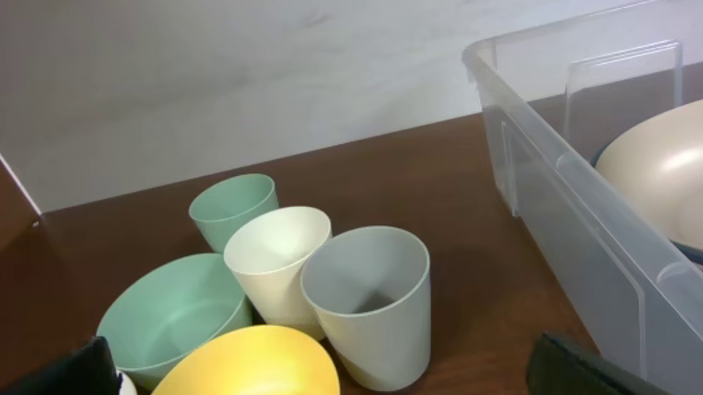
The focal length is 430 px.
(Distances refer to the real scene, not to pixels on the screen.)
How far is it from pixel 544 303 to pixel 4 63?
0.71 meters

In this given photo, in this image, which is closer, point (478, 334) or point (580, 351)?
point (580, 351)

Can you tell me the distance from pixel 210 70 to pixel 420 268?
45.2 centimetres

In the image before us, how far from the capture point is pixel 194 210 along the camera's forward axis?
363mm

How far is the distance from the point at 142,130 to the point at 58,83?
0.13 m

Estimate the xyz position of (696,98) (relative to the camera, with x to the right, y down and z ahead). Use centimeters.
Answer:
(31.0, -8.9, 40.5)

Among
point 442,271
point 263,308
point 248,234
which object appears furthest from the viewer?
point 442,271

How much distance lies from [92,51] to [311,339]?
1.723ft

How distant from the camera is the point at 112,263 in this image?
48.9 centimetres

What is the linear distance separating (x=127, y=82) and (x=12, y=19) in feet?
0.52

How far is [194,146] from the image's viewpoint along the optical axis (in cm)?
62.9

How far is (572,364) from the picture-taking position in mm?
81

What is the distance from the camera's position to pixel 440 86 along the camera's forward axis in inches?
23.19

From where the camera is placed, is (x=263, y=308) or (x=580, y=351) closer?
(x=580, y=351)

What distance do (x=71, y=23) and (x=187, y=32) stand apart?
15.3 centimetres

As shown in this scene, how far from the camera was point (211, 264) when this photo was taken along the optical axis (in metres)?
0.37

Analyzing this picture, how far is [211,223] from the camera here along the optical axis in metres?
0.34

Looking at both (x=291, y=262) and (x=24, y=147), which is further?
(x=24, y=147)

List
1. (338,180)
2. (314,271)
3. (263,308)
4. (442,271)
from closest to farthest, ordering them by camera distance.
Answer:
(314,271)
(263,308)
(442,271)
(338,180)

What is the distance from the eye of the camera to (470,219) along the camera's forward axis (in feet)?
1.33

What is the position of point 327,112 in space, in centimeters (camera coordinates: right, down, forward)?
(-3.4, -11.8, 60.7)

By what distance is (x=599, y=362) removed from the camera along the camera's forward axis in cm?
7.9

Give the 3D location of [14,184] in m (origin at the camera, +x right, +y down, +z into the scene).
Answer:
(-0.531, -0.020, 0.646)
